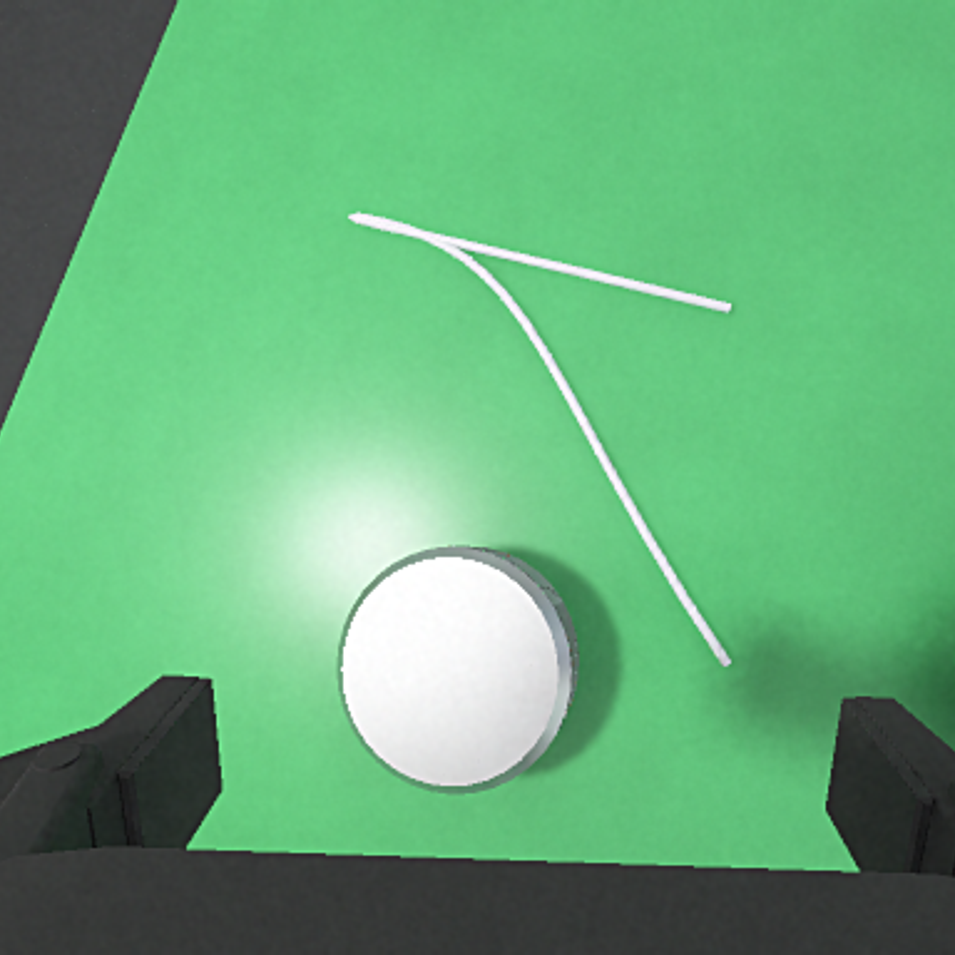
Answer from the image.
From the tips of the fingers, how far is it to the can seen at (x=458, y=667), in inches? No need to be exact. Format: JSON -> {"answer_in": 6}
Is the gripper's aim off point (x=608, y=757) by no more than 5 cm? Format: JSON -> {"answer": false}
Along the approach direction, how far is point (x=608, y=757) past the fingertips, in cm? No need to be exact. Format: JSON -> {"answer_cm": 14}
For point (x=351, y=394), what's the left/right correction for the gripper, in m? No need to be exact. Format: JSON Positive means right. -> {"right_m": -0.08}
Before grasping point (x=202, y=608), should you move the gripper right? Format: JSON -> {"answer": false}
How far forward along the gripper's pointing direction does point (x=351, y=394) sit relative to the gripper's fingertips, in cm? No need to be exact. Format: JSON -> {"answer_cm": 21}
